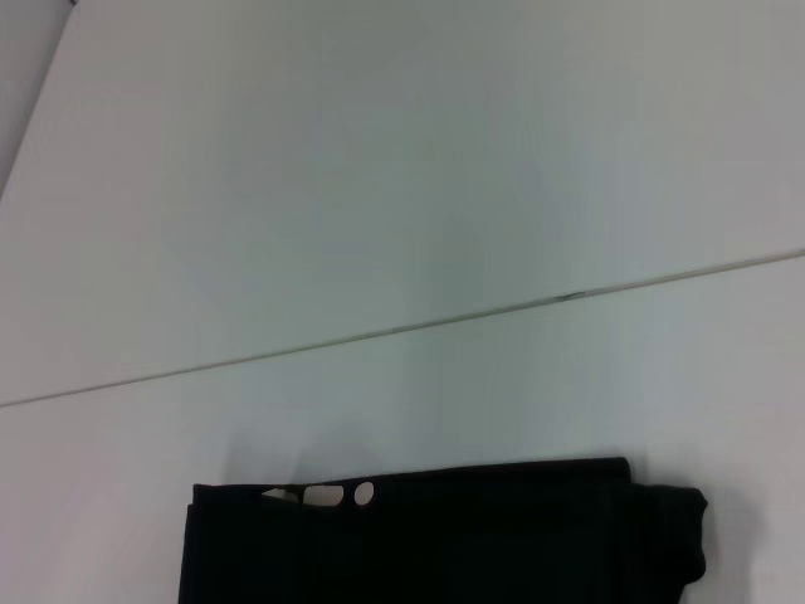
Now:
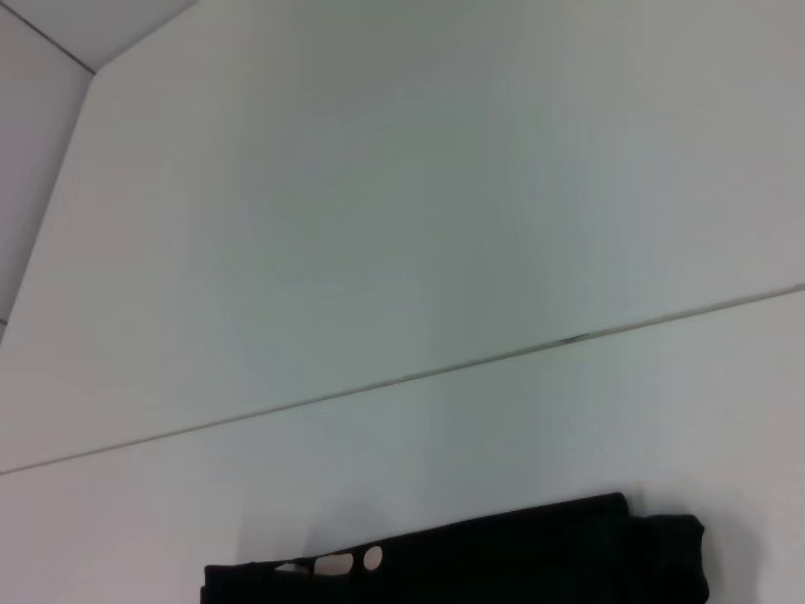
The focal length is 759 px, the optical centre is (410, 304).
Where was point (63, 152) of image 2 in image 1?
[39, 86]
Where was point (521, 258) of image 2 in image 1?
[517, 213]
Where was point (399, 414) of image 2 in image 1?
[385, 367]
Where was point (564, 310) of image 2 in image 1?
[560, 267]
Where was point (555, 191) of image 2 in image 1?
[556, 145]
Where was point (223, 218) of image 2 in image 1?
[206, 160]
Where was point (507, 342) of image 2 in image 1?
[500, 298]
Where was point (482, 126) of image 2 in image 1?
[482, 75]
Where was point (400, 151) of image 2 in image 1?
[395, 98]
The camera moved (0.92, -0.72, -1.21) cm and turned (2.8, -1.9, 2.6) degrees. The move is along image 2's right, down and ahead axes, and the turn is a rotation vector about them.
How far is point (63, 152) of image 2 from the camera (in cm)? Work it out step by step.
In image 1: (39, 86)
Lens distortion: small
With the camera's turn undone = (39, 86) rotated by (-2.8, 1.9, -2.6) degrees = (66, 145)
Shift in y = 145 − 152 = -7 px, too small to triangulate
Depth by eye ≈ 104.2 cm
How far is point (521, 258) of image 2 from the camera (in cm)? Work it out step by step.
In image 1: (517, 213)
Lens distortion: small
With the camera's turn undone = (517, 213) rotated by (-2.8, 1.9, -2.6) degrees = (539, 245)
Shift in x = 539 − 521 = 18 px
Pixels from centre = 539 − 410 = 129 px
Depth = (focal length × move right − pixels from centre × move ahead) ÷ shift = (759 × 0.92 − 129 × (-1.21)) ÷ 18 = (698.28 − (-156.09)) ÷ 18 = 854.37 ÷ 18 = 47.5 cm
